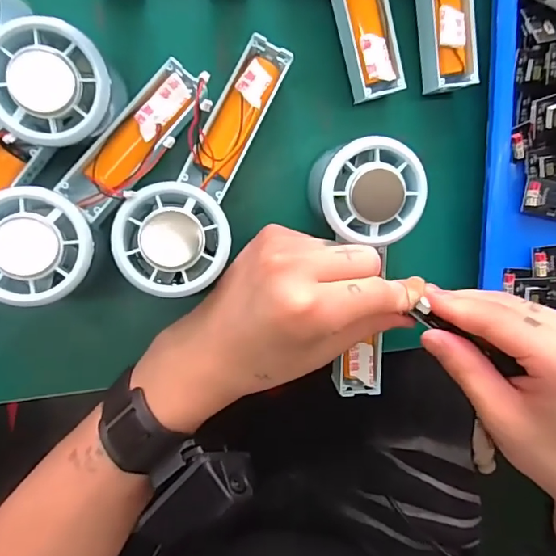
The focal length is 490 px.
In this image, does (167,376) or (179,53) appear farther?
(179,53)

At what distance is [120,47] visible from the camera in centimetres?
29.2

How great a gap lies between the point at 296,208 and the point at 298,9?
0.122 metres

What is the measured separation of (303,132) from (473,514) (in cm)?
35.1

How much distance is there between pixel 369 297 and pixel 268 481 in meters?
0.195

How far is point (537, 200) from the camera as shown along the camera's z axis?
306 mm

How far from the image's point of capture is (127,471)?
0.279 meters

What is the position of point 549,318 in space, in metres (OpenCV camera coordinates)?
(0.135, 0.019, 0.236)

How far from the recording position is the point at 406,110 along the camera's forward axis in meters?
0.313

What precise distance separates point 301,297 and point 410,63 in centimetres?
18.3

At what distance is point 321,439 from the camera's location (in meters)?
0.381

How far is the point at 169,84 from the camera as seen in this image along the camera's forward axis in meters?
0.267

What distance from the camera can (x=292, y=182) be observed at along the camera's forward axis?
314 millimetres

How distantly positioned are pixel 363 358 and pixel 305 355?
0.066m

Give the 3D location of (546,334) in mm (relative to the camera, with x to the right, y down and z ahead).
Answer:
(125, 25, 223)

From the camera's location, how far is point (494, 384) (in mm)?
243

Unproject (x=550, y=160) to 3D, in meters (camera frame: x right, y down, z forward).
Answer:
(0.175, -0.076, 0.303)

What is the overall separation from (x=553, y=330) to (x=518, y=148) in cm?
13.2

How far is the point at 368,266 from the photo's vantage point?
0.242 meters
